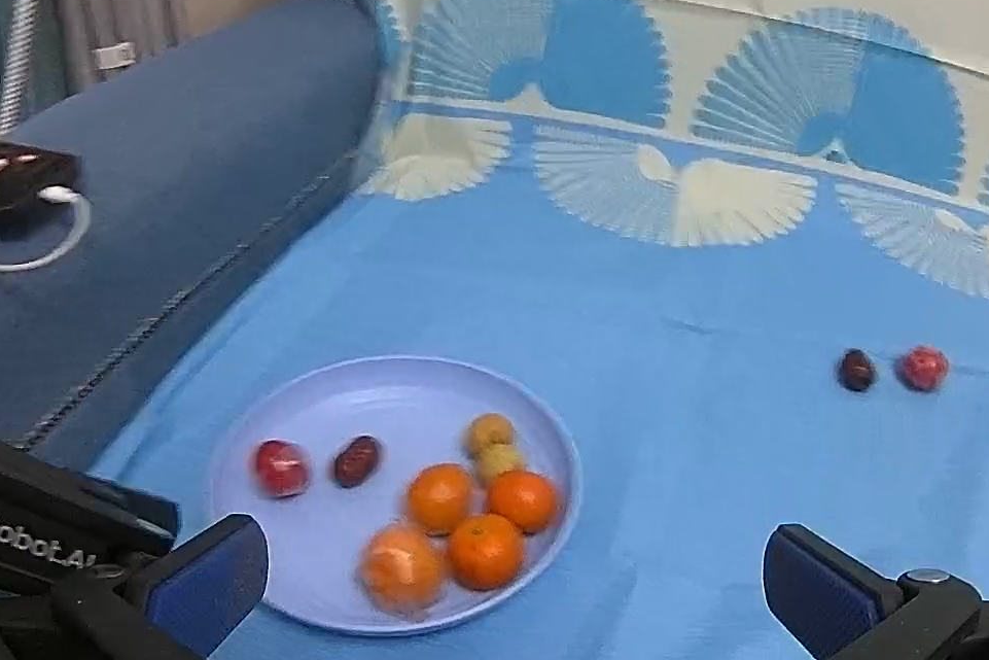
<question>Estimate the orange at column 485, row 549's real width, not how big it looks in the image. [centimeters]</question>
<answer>3.7</answer>
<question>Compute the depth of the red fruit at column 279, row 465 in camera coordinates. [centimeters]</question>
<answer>40.2</answer>
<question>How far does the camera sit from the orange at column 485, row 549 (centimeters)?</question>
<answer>35.7</answer>
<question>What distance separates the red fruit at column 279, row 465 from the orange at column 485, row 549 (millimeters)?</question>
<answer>127</answer>
